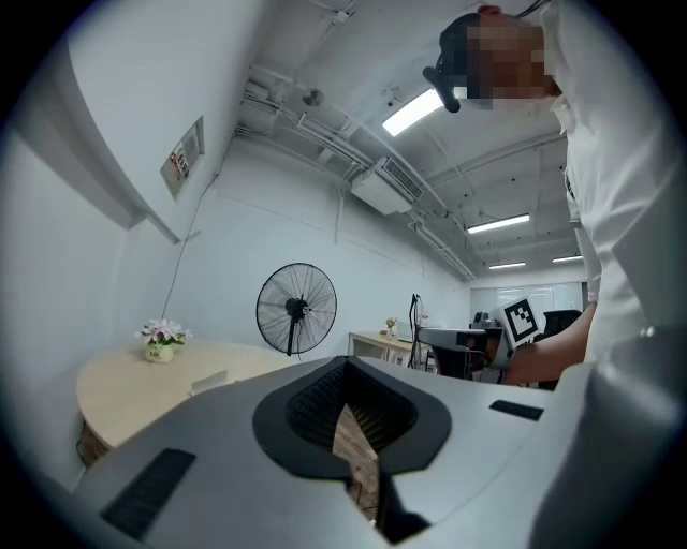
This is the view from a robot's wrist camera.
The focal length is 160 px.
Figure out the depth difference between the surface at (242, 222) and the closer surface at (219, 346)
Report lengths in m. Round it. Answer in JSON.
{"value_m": 0.9}
